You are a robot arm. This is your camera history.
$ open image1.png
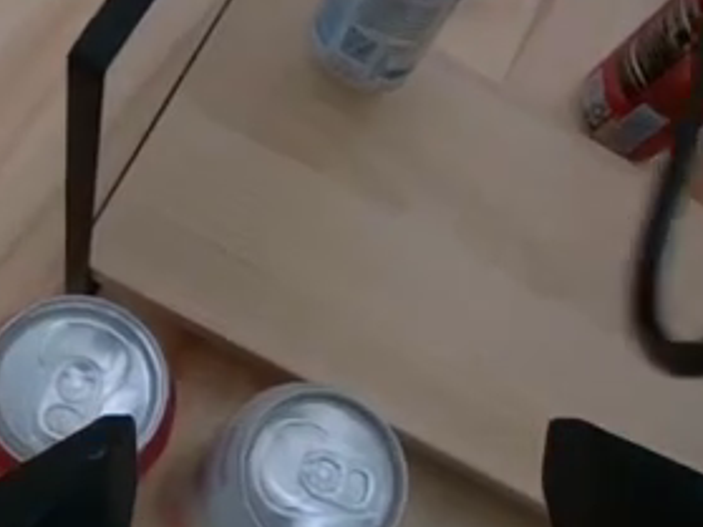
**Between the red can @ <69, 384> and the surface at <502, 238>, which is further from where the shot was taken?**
The surface at <502, 238>.

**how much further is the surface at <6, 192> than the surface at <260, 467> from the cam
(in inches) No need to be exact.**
~5 inches.

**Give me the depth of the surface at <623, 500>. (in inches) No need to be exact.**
~4 inches.

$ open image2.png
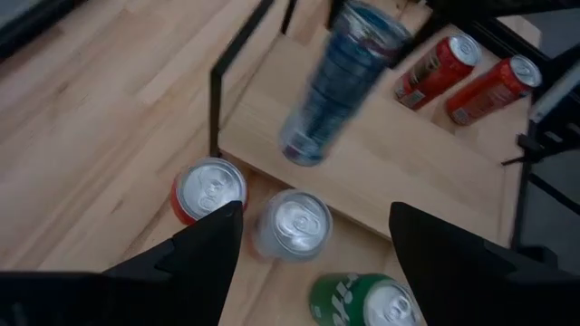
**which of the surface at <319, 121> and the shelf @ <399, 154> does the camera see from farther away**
The shelf @ <399, 154>.

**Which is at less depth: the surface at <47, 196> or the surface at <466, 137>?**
The surface at <47, 196>.

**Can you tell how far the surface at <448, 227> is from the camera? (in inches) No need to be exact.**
~3 inches.

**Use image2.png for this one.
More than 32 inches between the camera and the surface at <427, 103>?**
No.

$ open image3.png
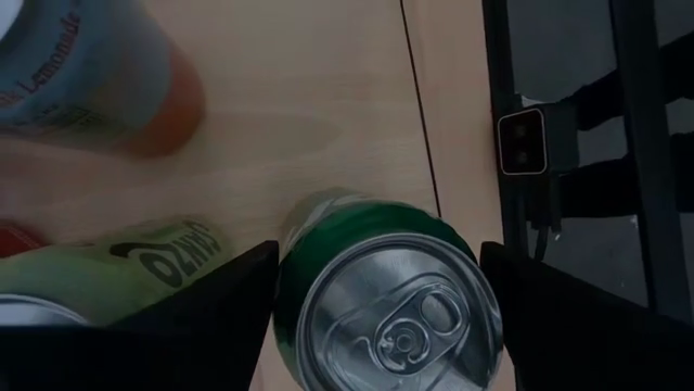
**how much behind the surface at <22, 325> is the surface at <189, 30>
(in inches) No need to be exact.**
~5 inches.

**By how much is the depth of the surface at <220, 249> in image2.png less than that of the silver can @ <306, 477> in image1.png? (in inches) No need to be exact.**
7 inches.

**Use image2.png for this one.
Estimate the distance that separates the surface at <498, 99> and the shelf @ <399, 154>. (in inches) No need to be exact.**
~8 inches.

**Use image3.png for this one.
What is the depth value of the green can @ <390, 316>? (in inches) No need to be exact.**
~4 inches.

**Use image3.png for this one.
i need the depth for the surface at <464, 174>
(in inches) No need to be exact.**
~10 inches.

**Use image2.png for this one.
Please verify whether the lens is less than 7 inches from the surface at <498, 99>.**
No.

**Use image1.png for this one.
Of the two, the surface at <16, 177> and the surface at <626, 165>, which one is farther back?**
The surface at <626, 165>.

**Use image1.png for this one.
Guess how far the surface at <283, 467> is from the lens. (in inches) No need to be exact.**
~10 inches.

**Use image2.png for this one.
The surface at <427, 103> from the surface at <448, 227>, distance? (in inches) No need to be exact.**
~18 inches.

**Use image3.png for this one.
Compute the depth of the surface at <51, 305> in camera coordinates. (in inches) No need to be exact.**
~3 inches.

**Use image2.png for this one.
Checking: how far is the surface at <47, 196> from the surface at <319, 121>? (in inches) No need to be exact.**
~12 inches.

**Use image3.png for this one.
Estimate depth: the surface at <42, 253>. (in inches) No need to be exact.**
~4 inches.

